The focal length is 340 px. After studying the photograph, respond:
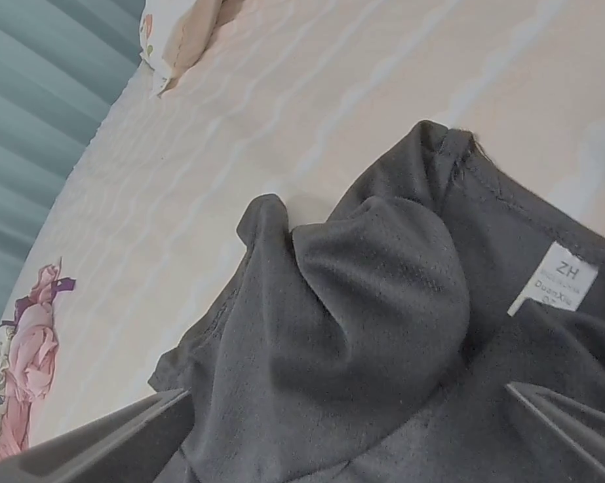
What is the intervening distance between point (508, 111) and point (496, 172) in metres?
0.036

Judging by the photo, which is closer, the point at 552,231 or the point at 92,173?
the point at 552,231

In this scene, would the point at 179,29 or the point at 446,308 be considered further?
the point at 179,29

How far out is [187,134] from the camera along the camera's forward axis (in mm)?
382

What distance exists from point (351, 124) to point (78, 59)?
1.531 metres

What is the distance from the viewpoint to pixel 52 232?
874 mm

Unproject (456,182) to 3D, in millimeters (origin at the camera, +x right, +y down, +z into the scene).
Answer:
(68, -26, 140)

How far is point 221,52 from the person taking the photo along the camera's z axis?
0.447 meters

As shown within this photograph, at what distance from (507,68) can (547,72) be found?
23mm

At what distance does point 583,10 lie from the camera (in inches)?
4.91

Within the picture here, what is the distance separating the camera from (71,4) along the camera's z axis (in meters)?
1.039

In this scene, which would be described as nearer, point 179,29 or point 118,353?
point 118,353

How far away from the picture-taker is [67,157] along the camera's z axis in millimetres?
1369

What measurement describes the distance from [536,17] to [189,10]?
0.504 m

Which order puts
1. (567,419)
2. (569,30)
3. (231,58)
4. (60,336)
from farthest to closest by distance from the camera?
(60,336)
(231,58)
(569,30)
(567,419)

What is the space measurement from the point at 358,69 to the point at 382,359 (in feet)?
0.681

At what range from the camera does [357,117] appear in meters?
0.208

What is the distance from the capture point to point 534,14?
0.481 ft

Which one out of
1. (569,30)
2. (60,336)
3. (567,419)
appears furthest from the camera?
(60,336)

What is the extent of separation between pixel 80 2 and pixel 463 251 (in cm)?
164.5

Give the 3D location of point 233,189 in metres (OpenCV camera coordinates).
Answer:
(-0.055, -0.040, 0.265)

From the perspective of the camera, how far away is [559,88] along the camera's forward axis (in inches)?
4.79

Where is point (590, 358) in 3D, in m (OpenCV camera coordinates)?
(0.083, 0.036, 0.076)
